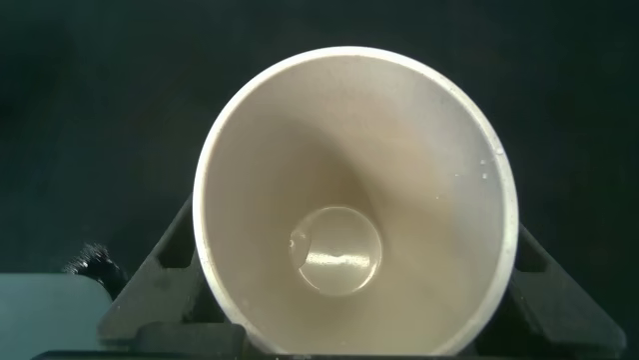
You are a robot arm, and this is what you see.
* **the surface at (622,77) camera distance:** 11 inches
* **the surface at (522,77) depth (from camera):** 11 inches
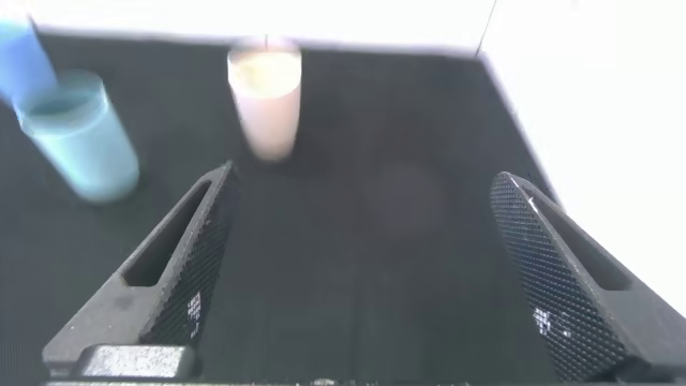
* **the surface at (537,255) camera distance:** 4 inches
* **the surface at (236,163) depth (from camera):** 17 inches
